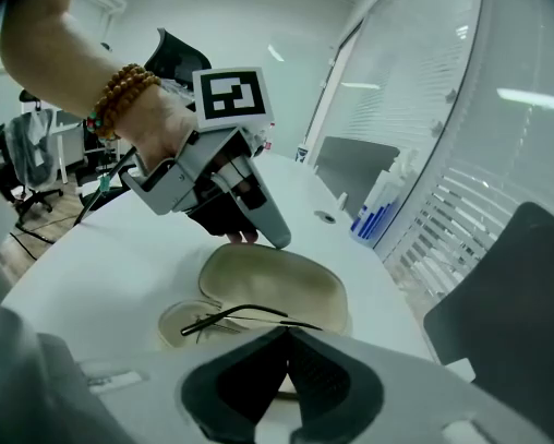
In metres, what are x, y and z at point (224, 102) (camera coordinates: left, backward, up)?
(0.045, -0.123, 0.101)

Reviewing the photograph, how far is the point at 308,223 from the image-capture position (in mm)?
409

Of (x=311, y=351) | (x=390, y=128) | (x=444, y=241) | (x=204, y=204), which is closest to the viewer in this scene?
(x=311, y=351)

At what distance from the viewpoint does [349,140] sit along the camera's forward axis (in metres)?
0.66

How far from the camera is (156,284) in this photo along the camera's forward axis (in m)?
0.16

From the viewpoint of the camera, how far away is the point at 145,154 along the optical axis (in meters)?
0.14

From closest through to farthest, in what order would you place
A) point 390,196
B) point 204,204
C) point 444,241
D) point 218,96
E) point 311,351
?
point 311,351 → point 218,96 → point 204,204 → point 444,241 → point 390,196

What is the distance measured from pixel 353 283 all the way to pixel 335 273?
38mm

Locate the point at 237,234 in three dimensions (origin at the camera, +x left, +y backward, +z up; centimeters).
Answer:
(5.1, -21.1, -1.5)

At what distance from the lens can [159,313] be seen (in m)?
0.14

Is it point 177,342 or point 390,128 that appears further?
point 390,128

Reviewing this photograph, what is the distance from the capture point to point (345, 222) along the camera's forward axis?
0.49 metres

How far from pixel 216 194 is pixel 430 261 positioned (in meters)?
0.38

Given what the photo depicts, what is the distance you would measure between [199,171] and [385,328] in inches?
11.89

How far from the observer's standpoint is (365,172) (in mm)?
481

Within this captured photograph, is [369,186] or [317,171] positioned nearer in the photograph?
[369,186]

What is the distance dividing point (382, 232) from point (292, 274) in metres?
0.32

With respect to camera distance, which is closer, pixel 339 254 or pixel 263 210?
pixel 263 210

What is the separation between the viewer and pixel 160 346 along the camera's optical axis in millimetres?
109

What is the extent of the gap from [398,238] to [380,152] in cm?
26.7

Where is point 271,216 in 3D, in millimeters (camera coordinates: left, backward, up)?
(6, -166, 6)

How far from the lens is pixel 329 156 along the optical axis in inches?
34.14

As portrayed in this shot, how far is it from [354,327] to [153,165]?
11.88 inches
